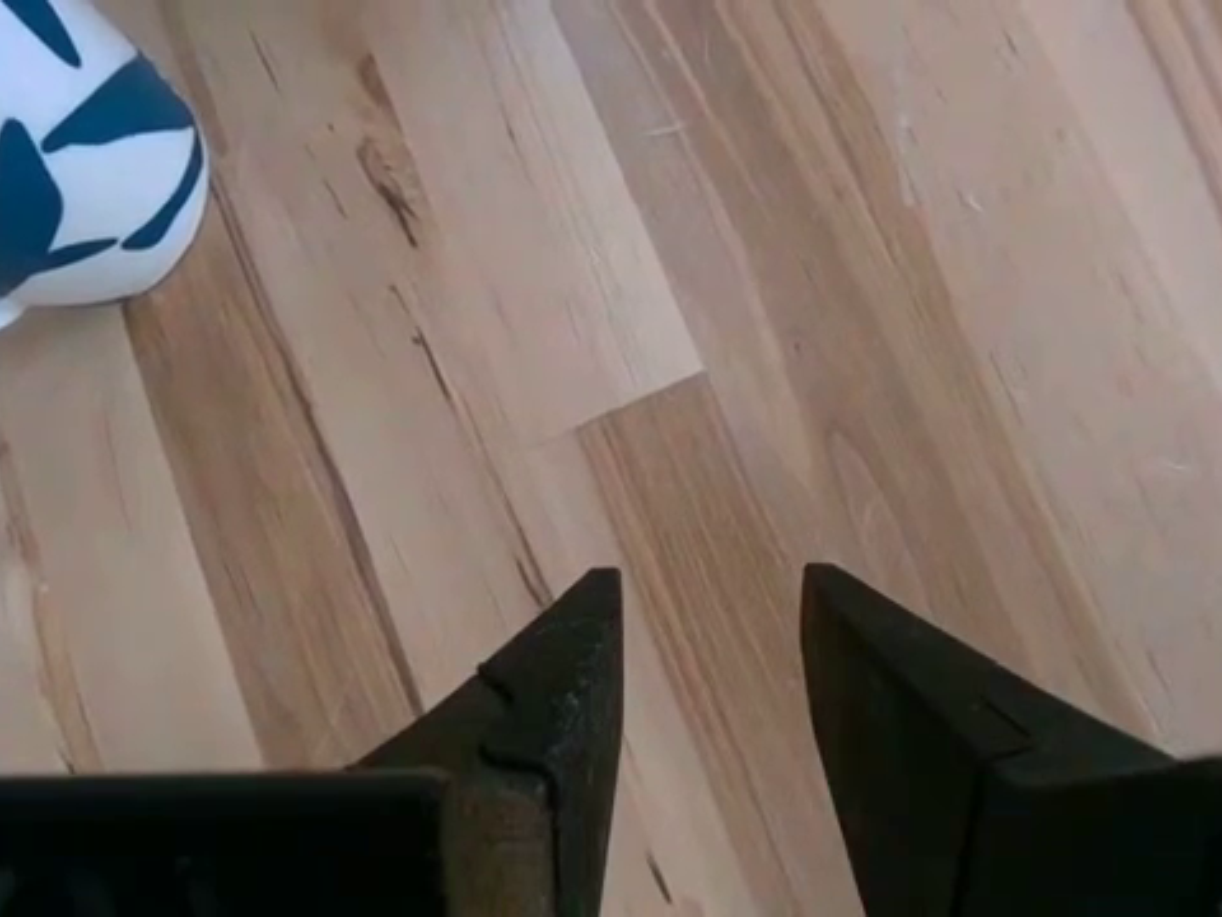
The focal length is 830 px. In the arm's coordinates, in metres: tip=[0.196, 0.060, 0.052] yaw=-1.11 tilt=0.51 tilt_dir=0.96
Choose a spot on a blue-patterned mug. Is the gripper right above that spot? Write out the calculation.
Blue-patterned mug: pixel (8, 151)
Where the gripper would land: (771, 574)
Offset right in the image ≈ -0.131 m
Offset up in the image ≈ 0.078 m
Image right, in the arm's axes = (cos(yaw), sin(yaw)) = (cos(-1.11), sin(-1.11)) = (0.445, -0.896)
Image up, in the arm's axes = (-sin(yaw), cos(yaw)) = (0.896, 0.445)
Move = offset right × image right + offset up × image up = -0.131 × (0.445, -0.896) + 0.078 × (0.896, 0.445) = (0.012, 0.152) m
New position = tip + move = (0.196, 0.060) + (0.012, 0.152) = (0.208, 0.212) m
Distance to move = √(0.012² + 0.152²) = 0.152 m
Lined up (within 0.02 m)? 0.152 ≥ 0.02, so no
